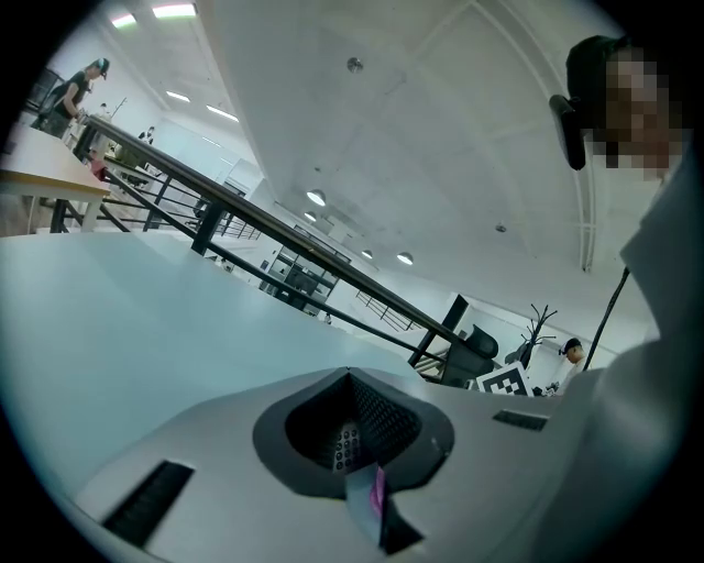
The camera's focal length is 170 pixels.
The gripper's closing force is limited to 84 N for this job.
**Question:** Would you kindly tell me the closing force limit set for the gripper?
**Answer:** The gripper's closing force is limited to 84 N.

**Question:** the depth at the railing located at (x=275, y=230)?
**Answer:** 64 centimeters

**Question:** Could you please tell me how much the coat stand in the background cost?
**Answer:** I can't tell from a photo.

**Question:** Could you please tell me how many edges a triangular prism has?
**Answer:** Nine edges.

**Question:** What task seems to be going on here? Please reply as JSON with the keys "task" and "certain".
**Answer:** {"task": "unclear; a gripper device is above or beside a pale tabletop in a workspace with people around", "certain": false}

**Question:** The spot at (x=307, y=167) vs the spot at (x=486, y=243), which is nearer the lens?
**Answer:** The spot at (x=486, y=243)

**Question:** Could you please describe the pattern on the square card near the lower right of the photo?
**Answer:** It has a blocky black-and-white pattern, like a printed visual marker.

